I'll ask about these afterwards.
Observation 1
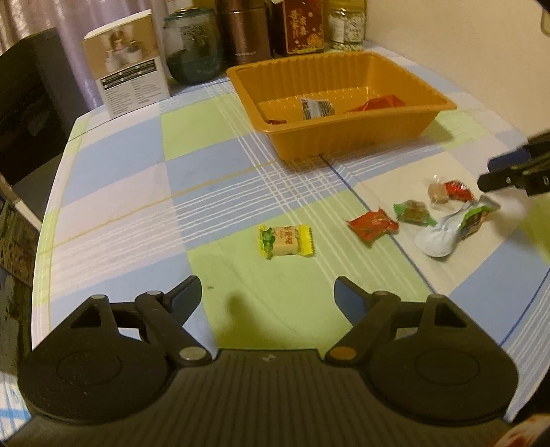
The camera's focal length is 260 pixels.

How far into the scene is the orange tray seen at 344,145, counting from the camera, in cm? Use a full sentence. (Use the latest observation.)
The range from the camera to the orange tray seen at 344,145 is 28.6 centimeters.
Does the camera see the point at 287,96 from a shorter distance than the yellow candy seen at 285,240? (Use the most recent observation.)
No
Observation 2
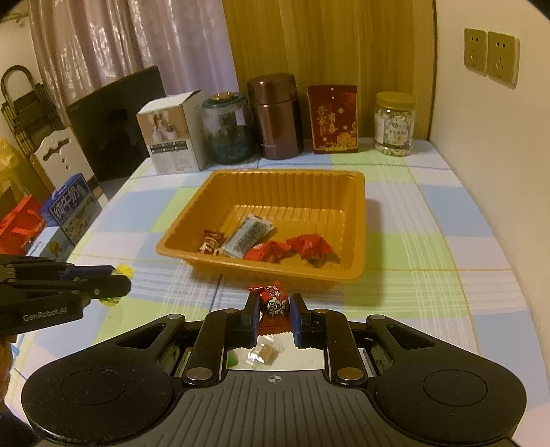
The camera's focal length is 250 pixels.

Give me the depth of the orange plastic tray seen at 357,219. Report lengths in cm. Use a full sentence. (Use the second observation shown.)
In camera coordinates, the orange plastic tray seen at 357,219 has a depth of 31.9 centimeters.
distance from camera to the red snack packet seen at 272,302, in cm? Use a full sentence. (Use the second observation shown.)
The red snack packet seen at 272,302 is at a depth of 13.3 centimeters.
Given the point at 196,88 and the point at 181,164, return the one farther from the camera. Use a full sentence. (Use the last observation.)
Measured from the camera, the farther of the point at 196,88 and the point at 181,164 is the point at 196,88.
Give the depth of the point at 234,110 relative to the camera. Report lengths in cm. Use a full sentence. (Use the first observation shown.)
From the look of it, the point at 234,110 is 38.0 centimeters from the camera.
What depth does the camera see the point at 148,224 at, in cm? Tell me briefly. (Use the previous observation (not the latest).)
The point at 148,224 sits 25.0 centimeters from the camera.
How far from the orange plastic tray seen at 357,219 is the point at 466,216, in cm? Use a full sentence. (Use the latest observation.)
The straight-line distance between the point at 466,216 and the orange plastic tray seen at 357,219 is 25.3 centimeters.
